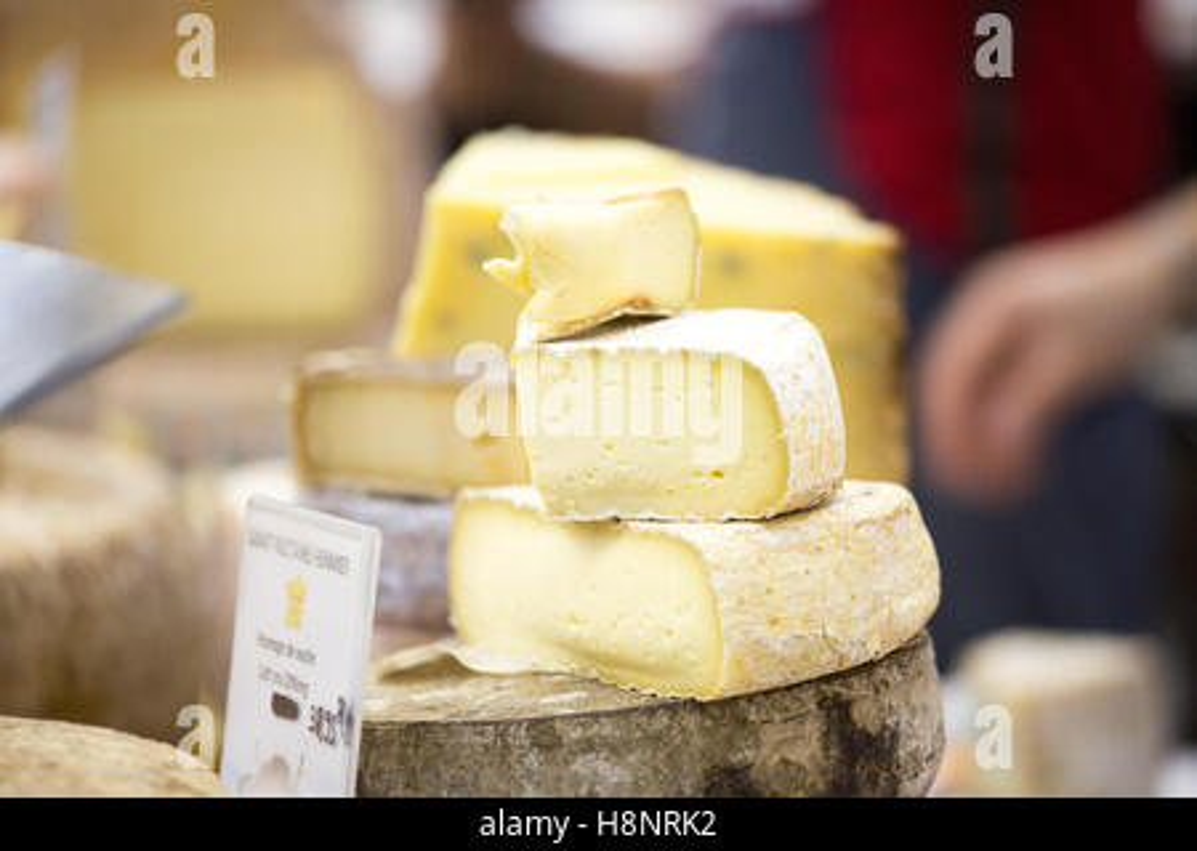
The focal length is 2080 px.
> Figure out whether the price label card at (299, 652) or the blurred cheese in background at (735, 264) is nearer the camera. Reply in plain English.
Looking at the blurred cheese in background at (735, 264) and the price label card at (299, 652), what sits nearer the lens is the price label card.
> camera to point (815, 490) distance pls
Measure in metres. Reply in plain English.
The range from the camera to point (815, 490) is 0.711 meters.
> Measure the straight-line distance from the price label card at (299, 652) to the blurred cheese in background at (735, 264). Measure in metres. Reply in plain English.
The price label card at (299, 652) and the blurred cheese in background at (735, 264) sit about 0.266 meters from each other.
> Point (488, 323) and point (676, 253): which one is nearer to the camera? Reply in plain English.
Of point (488, 323) and point (676, 253), nearest the camera position is point (676, 253).
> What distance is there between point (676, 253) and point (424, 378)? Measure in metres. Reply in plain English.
Point (424, 378) lies at a distance from point (676, 253) of about 0.207 meters.
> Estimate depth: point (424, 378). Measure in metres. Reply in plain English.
The distance from the camera to point (424, 378) is 0.892 meters.
